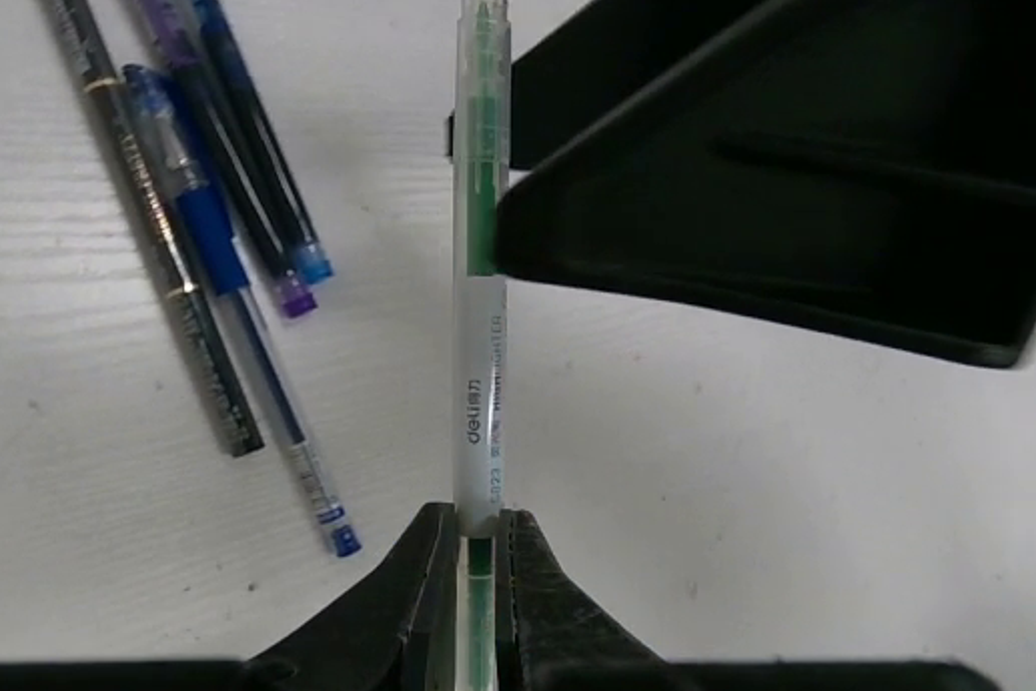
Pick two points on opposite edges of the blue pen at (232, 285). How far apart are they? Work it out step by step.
Real size: about 14.9 cm
Opposite edges: (130, 67), (358, 551)
Size in the image = sqrt((358 - 130)^2 + (551 - 67)^2) = 535 px
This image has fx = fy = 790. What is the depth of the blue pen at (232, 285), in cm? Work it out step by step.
Depth = focal length * real size / size in the image = 790 * 14.9 / 535 = 22.0 cm
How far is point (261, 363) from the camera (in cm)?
22.5
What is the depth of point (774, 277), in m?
0.117
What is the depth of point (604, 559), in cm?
29.7
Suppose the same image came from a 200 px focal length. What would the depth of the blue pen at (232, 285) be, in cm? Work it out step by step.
Depth = focal length * real size / size in the image = 200 * 14.9 / 535 = 5.6 cm
